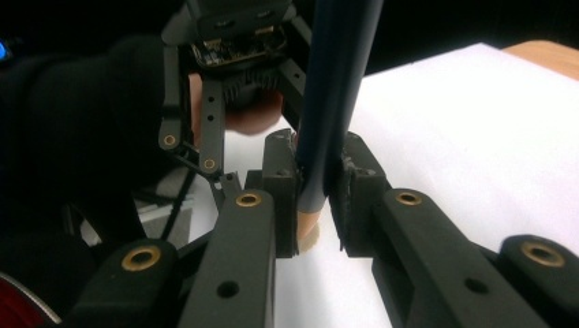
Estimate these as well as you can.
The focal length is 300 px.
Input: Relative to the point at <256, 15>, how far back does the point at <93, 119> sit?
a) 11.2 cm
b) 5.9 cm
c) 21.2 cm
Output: a)
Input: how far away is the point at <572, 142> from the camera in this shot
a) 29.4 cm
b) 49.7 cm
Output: a)
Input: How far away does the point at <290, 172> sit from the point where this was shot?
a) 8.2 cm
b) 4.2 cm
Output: a)
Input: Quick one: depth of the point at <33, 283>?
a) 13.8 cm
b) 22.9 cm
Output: b)
